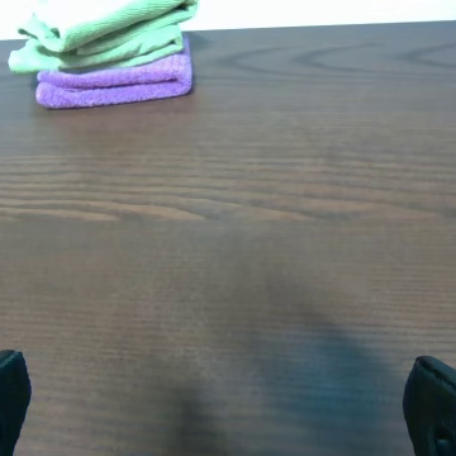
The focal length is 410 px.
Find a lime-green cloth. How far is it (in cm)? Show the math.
Position in the image: (99, 33)
Opposite edges: (28, 36), (180, 36)
Apparent span = 180 - 28 = 152 px
Actual span: about 15.0 cm
Distance from the camera = focal length * actual span / apparent span = 410 * 15.0 / 152 = 40.5 cm
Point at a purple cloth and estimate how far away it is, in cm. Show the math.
Position in the image: (161, 80)
Opposite edges: (37, 101), (190, 64)
Apparent span = sqrt((190 - 37)^2 + (101 - 64)^2) = 157 px
Actual span: about 15.4 cm
Distance from the camera = focal length * actual span / apparent span = 410 * 15.4 / 157 = 40.2 cm
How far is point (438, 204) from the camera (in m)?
0.282
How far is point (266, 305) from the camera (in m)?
0.234
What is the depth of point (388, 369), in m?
0.203
